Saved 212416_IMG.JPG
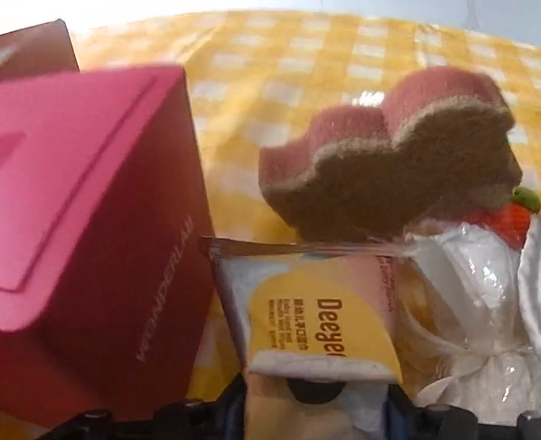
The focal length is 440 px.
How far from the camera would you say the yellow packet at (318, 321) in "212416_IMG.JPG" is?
About 11.8 cm.
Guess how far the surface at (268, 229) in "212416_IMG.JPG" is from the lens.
About 24.7 cm.
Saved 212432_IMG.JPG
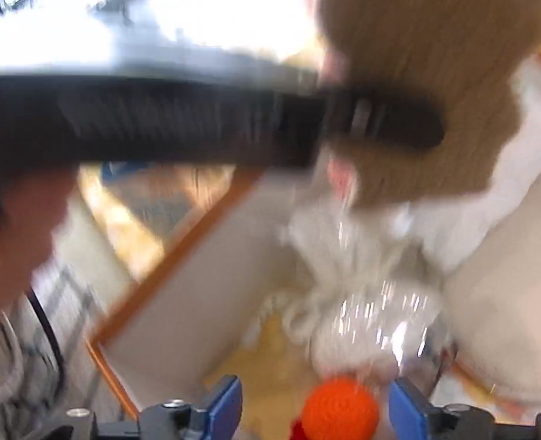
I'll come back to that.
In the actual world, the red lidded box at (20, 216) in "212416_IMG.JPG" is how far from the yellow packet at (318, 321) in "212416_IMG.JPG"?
About 9.0 cm.
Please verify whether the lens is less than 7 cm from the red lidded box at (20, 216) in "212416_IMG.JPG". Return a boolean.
False
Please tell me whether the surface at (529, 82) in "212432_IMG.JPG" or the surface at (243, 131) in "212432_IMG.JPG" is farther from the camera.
The surface at (529, 82) in "212432_IMG.JPG".
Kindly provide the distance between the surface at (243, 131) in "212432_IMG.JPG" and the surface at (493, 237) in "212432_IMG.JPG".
About 22.5 cm.
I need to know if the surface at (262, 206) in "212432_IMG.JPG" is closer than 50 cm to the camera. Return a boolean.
True
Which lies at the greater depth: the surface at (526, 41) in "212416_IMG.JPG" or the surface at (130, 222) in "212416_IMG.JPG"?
The surface at (526, 41) in "212416_IMG.JPG".
